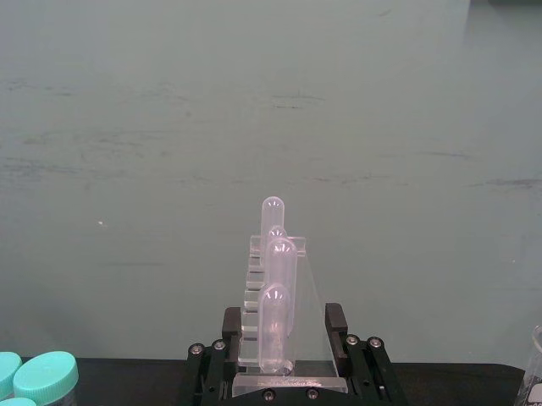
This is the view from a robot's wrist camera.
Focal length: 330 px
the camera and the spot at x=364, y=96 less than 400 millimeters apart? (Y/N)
N

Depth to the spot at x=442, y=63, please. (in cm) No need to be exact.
54 centimeters

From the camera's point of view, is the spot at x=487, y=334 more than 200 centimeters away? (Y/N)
N

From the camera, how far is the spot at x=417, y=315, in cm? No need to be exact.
70 centimeters

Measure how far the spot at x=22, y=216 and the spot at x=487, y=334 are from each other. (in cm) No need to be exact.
97 centimeters

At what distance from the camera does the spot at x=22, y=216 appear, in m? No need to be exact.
0.61 meters

